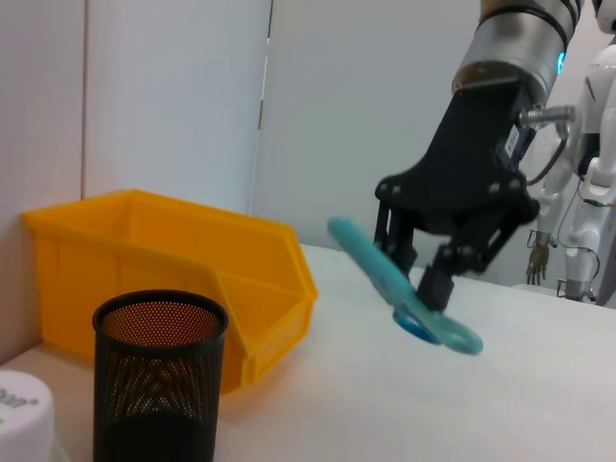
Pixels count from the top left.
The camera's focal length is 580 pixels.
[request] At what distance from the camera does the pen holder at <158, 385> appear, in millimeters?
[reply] Around 341 millimeters.
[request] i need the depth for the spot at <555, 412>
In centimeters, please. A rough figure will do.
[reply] Around 51 centimeters.
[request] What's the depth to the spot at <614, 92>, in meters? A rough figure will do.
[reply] Around 1.74 meters.
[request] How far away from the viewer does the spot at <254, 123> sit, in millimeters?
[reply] Around 877 millimeters.
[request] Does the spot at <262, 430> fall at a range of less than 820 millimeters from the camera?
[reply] Yes.
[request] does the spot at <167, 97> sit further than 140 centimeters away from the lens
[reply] No.
